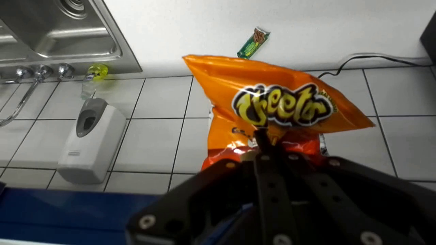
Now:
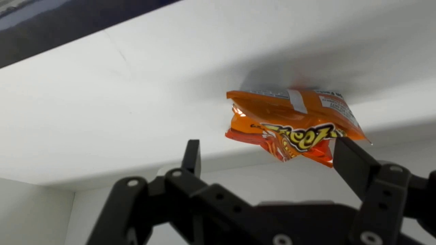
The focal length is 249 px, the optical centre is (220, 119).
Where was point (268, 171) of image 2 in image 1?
out of view
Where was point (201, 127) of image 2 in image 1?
out of view
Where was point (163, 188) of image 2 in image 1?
on the gripper
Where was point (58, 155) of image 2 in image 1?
out of view
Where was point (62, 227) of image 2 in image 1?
out of view
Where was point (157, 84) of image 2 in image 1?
out of view
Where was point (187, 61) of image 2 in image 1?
out of view
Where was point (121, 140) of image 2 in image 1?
out of view
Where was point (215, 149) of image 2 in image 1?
out of view
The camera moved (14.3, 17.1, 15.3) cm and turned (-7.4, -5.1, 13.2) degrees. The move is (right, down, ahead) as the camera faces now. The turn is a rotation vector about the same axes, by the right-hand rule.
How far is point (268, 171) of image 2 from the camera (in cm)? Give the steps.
Same point in image 1: out of view, so can't triangulate
Depth ≈ 41.4 cm
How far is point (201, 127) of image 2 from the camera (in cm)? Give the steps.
Same point in image 1: out of view, so can't triangulate
Depth ≈ 28.1 cm
